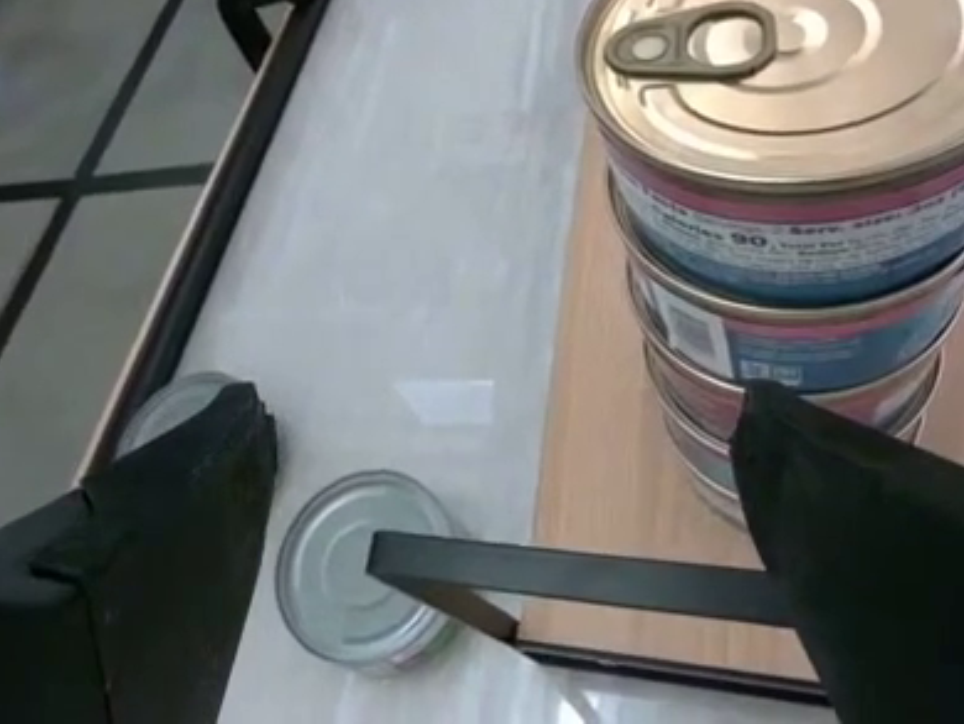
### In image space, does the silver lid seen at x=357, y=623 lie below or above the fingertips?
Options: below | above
below

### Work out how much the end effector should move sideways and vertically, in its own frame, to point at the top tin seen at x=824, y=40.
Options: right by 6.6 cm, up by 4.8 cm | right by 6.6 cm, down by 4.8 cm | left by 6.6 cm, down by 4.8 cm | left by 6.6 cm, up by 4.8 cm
right by 6.6 cm, up by 4.8 cm

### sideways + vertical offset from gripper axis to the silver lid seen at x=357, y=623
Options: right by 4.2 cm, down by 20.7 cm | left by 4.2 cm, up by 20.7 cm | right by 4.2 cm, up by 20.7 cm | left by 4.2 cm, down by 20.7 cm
left by 4.2 cm, down by 20.7 cm

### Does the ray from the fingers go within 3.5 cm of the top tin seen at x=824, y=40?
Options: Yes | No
No

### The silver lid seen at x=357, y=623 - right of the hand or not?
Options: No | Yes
No

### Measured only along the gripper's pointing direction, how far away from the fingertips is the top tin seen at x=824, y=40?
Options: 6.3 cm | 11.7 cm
6.3 cm

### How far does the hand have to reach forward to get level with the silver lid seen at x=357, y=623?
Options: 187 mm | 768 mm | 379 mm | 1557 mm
187 mm

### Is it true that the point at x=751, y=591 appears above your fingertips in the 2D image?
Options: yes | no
no

